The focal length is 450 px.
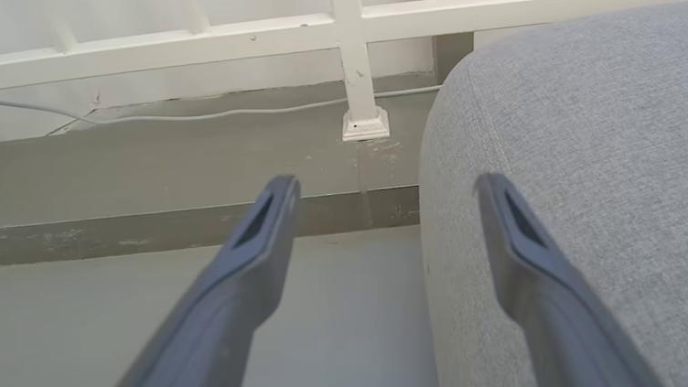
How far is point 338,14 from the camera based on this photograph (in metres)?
0.57

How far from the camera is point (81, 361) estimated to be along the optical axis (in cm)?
56.5

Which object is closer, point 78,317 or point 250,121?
point 78,317

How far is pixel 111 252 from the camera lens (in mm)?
680

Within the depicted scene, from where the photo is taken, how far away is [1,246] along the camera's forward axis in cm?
67.9

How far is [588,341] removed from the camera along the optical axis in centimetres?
6.7

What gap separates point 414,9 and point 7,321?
2.250 feet

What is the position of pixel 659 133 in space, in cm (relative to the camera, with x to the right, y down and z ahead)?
(14.1, -2.6, 18.8)

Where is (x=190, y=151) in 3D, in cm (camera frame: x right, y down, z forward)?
(-24.8, -6.9, 73.9)

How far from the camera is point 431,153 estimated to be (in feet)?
1.09

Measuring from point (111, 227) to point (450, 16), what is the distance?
0.55 metres

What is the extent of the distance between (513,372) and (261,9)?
0.81 metres

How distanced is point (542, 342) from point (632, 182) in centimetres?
13.7

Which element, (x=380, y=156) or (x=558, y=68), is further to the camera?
(x=380, y=156)

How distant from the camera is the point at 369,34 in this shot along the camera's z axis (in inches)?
23.26

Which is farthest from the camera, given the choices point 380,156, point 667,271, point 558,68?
point 380,156

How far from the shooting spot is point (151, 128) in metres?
0.81

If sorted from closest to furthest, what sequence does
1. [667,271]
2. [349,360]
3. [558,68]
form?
[667,271] < [558,68] < [349,360]

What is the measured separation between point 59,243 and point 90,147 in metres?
0.20

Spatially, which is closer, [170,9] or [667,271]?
[667,271]

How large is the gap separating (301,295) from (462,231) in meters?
0.38

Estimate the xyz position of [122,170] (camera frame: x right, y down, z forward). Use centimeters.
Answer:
(-35.0, -3.7, 72.6)

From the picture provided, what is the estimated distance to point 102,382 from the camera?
1.773 feet
